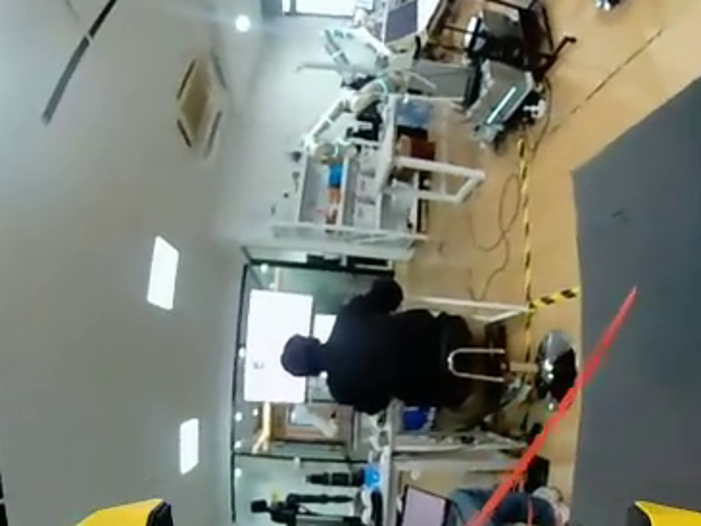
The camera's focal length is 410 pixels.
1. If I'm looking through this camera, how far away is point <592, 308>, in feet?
roughly 1.4 feet
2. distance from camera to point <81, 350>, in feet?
roughly 7.2 feet
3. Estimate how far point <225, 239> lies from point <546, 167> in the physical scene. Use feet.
roughly 12.3 feet
